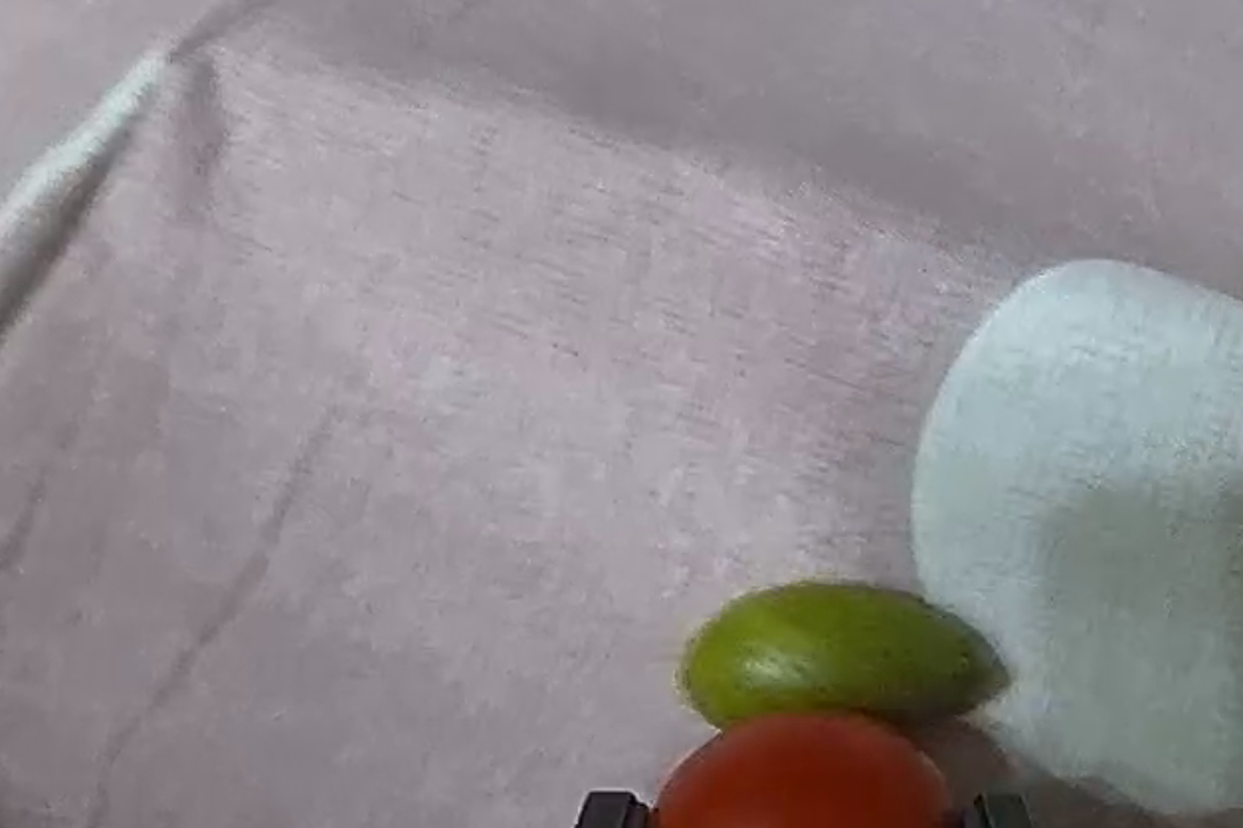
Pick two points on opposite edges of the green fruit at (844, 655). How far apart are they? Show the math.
Physical size ≈ 3.6 cm
Endpoints: (684, 652), (998, 659)
Apparent size = √((998 − 684)² + (659 − 652)²) = 314 px
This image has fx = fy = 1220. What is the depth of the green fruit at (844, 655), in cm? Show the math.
Depth = focal length × physical size / apparent size = 1220 × 3.6 / 314 = 14.0 cm
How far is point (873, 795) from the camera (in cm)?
11.2
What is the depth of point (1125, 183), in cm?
17.9
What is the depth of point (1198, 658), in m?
0.133
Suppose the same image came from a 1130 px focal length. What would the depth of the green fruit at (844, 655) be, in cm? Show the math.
Depth = focal length × physical size / apparent size = 1130 × 3.6 / 314 = 13.0 cm
